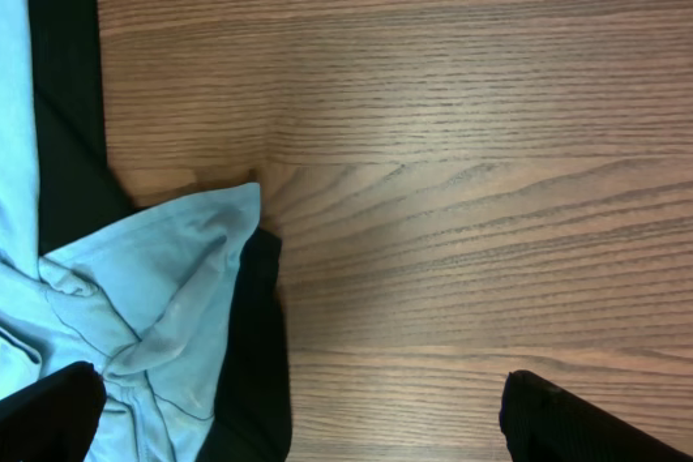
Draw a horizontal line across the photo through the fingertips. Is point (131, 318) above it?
yes
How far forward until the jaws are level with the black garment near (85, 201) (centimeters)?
17.9 cm
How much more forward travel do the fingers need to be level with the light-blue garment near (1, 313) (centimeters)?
15.8 cm
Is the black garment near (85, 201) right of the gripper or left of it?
left
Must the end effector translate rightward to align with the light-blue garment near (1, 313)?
no
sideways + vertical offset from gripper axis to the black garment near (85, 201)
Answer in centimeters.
left by 13.7 cm, down by 2.6 cm
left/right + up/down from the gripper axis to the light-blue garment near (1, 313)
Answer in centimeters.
left by 20.1 cm, down by 9.8 cm
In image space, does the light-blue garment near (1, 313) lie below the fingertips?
no
